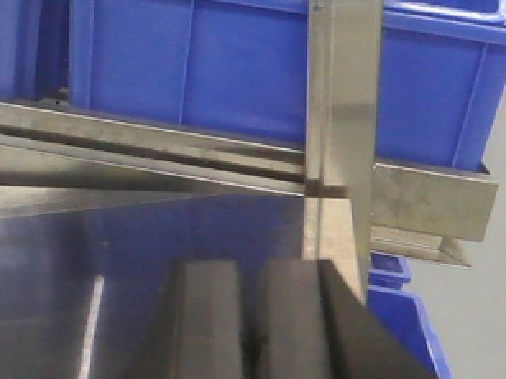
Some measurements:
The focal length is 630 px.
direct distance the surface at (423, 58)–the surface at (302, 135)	14 centimetres
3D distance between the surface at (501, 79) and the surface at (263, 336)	58 centimetres
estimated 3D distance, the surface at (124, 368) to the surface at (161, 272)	10 centimetres
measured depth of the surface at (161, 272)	45 centimetres
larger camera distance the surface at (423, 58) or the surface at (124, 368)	the surface at (423, 58)
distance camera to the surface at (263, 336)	10 centimetres
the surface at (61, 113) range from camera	63 centimetres
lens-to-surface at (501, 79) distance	61 centimetres
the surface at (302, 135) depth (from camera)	65 centimetres
